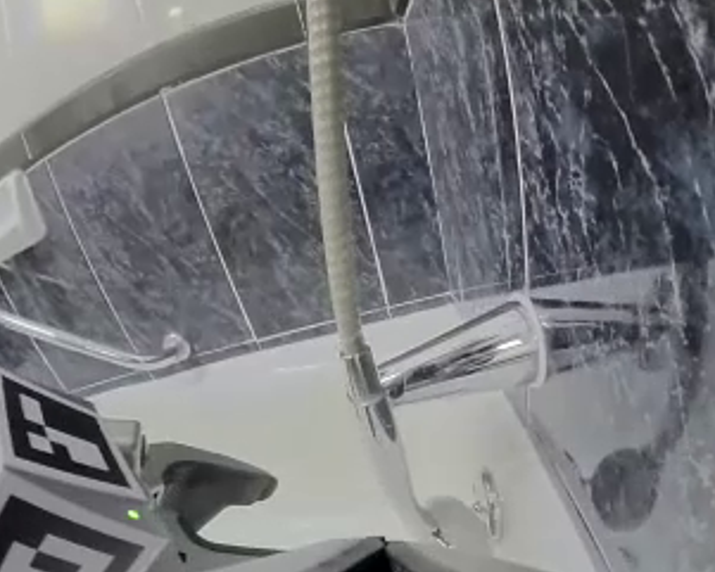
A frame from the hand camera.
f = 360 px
What's the distance from my viewpoint to the surface at column 697, row 385? -> Approx. 3.5 in.
i need the depth for the metal hose at pixel column 326, row 53 -> Approx. 6.1 in.
The metal hose at pixel column 326, row 53 and the chrome tap at pixel column 464, row 366: distance? -> Approx. 8.5 in.
Which is closer: the chrome tap at pixel column 464, row 366, the surface at column 317, row 350? -> The chrome tap at pixel column 464, row 366.
Which is closer to where the photo was taken from, the surface at column 300, row 129 or the surface at column 663, row 164? -> The surface at column 663, row 164.
From where the camera sits, does the surface at column 317, row 276 lie nearer than the surface at column 347, row 494? (yes/no) -> No.
the depth at the surface at column 495, row 478? -> Approx. 11.8 in.
